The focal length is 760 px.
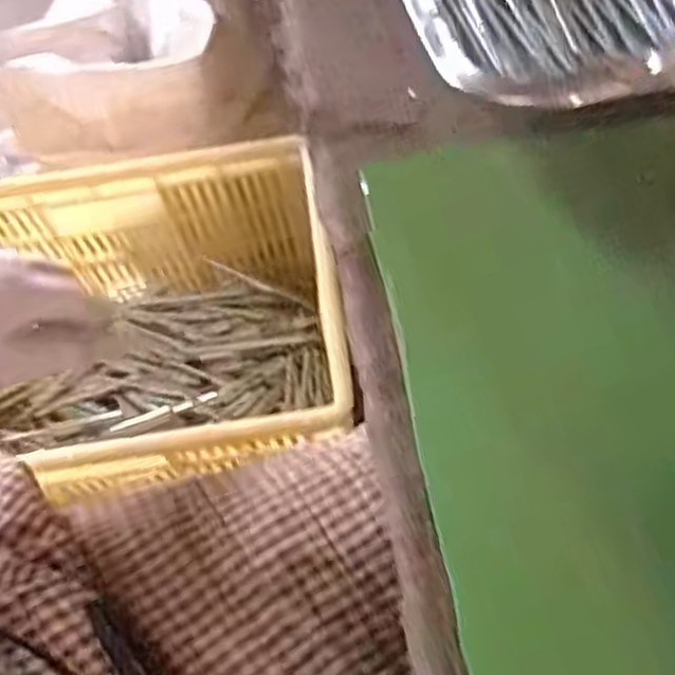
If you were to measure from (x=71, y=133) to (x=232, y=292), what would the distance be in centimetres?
24.7

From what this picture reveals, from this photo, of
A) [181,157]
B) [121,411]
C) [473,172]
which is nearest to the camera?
[473,172]

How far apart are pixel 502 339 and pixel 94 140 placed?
24.90 inches

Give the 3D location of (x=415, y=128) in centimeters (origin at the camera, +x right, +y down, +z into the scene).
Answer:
(3.8, -10.0, 37.2)

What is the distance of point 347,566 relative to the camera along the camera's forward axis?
1.286ft

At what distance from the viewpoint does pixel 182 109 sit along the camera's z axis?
846mm

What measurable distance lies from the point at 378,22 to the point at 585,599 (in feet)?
1.026

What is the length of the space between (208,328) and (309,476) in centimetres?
52.2

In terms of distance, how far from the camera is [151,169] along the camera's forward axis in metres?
0.777

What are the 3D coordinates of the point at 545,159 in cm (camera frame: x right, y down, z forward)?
(10.0, -8.4, 36.6)

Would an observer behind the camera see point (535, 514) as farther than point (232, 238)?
No

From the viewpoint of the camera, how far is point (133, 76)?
804 mm

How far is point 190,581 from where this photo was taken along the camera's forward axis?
1.295 ft

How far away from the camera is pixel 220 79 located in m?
0.823

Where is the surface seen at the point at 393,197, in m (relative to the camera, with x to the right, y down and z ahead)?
(0.028, -0.067, 0.374)

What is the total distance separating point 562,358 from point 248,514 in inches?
7.42

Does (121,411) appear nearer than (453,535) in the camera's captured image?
No

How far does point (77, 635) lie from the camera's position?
0.346 m

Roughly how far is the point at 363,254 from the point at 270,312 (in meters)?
0.602

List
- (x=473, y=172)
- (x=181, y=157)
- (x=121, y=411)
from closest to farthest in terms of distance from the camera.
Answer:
1. (x=473, y=172)
2. (x=181, y=157)
3. (x=121, y=411)

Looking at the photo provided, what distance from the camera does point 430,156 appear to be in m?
0.367

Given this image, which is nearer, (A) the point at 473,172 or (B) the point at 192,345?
(A) the point at 473,172

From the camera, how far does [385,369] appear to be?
0.314 metres
